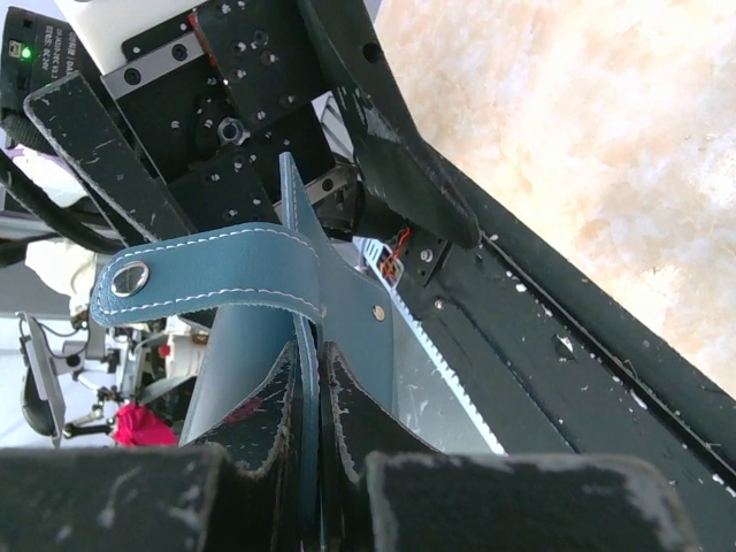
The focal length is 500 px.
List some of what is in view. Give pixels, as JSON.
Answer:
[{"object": "card holder", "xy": [350, 297]}]

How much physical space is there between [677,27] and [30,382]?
0.77m

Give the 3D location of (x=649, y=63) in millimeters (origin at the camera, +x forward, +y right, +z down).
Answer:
(351, 190, -144)

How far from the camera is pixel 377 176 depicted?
0.679ft

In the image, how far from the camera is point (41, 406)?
2.017 feet

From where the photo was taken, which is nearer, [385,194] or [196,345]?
[385,194]

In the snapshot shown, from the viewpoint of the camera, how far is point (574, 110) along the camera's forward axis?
1.309ft

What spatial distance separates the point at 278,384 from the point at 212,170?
12.4 cm

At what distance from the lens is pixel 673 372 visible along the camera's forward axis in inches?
12.72

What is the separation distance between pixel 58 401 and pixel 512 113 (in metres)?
0.66

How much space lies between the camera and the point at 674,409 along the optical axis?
12.64 inches

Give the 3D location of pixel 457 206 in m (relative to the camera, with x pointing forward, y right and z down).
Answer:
(0.170, 0.029, -0.023)

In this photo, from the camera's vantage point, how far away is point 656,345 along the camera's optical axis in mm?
333

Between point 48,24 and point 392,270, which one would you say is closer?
point 48,24

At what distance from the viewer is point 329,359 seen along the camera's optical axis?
0.12m

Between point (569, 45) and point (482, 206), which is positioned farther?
point (482, 206)

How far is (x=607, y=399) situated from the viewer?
354mm

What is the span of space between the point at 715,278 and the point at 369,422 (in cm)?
30.1
